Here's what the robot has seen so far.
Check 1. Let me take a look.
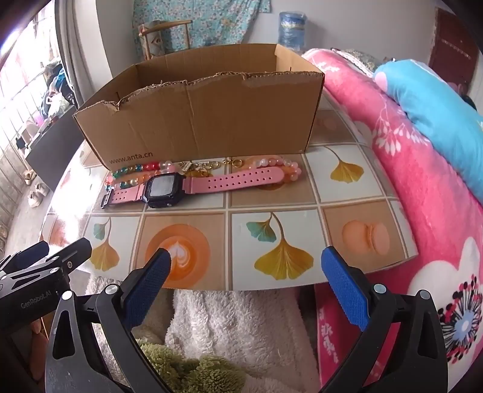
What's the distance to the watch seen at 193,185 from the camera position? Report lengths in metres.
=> ~0.175 metres
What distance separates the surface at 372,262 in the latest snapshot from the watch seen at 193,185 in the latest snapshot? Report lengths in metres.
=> ~0.179 metres
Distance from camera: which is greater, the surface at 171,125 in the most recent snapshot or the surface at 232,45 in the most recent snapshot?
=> The surface at 232,45 in the most recent snapshot
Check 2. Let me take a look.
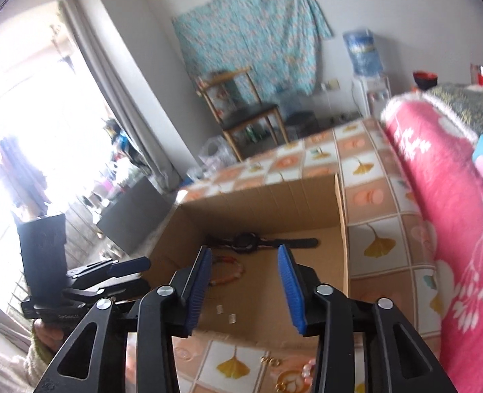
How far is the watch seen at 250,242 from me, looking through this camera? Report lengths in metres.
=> ~0.341 metres
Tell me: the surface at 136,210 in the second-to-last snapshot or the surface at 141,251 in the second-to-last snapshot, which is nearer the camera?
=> The surface at 141,251 in the second-to-last snapshot
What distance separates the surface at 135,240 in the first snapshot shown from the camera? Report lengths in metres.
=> ~0.151 metres
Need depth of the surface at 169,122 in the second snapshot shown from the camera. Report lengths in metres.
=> ~1.352 metres
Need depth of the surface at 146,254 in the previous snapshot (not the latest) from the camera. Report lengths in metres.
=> ~0.144 metres
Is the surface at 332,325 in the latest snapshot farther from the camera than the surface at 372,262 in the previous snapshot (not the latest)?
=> No
